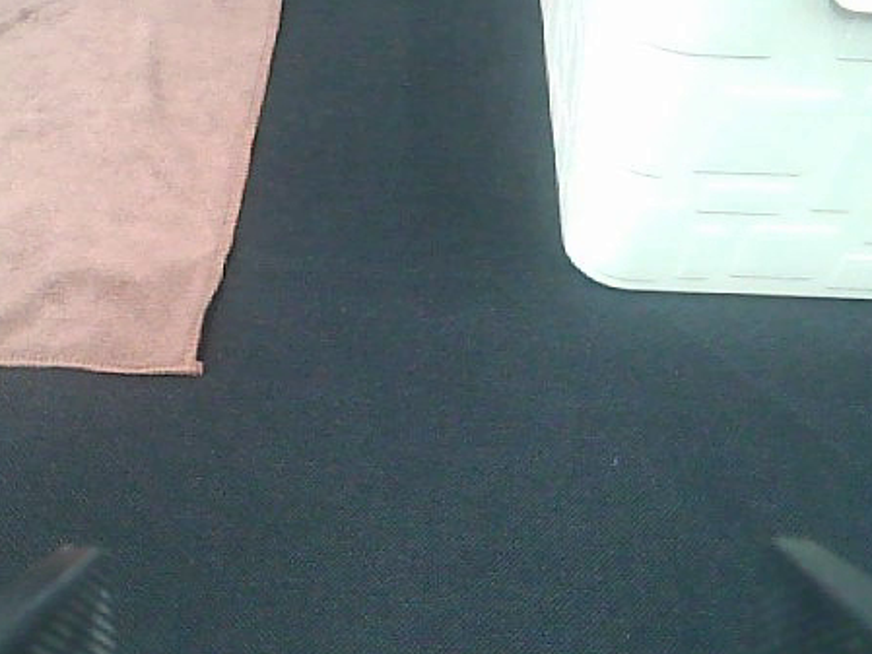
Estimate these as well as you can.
Question: Say the towel at [30, 144] is blown leftward. Does it drift toward the middle or the edge of the image?
Answer: The edge.

Question: If air were blown at the white container at [764, 138] from the photo's middle outward, which way would the white container at [764, 138] be pushed, left or right?
Answer: Right.

